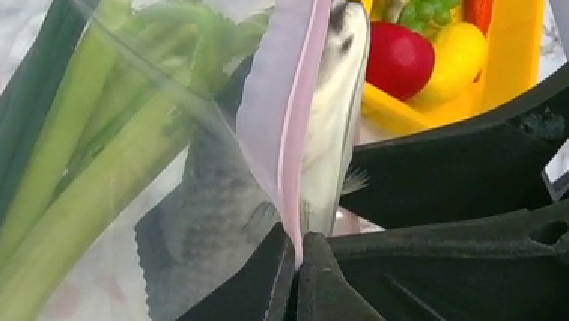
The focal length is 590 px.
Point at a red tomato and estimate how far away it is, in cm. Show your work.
Pixel: (401, 59)
Edge pixels: (397, 98), (405, 27)
Span in the image = √((405 − 397)² + (98 − 27)²) = 71 px
Actual span ≈ 5.8 cm
Distance from the camera = focal length × actual span ÷ span in the image = 590 × 5.8 ÷ 71 = 48.2 cm
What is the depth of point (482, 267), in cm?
15.2
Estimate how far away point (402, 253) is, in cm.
15.4
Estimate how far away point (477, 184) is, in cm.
22.2
